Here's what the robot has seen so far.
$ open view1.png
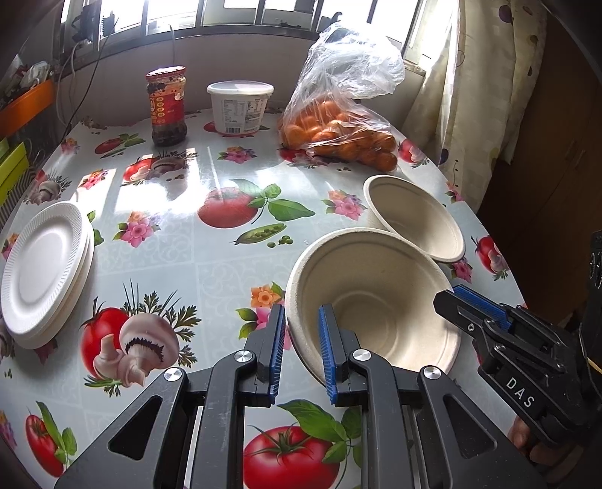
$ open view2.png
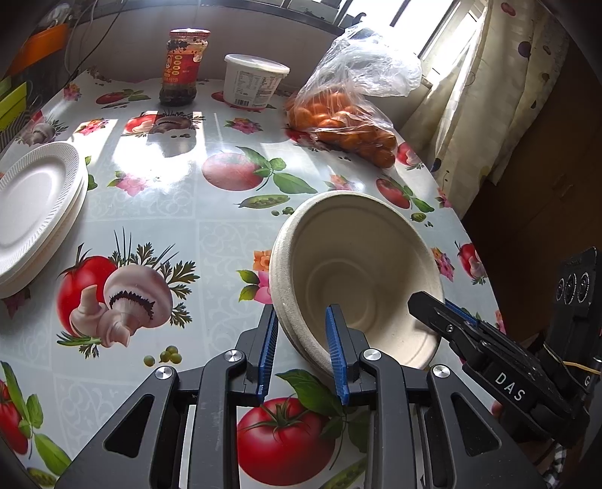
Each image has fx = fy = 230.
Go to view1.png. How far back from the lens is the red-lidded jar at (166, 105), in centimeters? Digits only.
26.2
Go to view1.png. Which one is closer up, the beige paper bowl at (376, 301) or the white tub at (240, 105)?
beige paper bowl
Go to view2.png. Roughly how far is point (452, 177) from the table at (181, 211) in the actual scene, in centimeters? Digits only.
59.3
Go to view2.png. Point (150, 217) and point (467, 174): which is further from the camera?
point (467, 174)
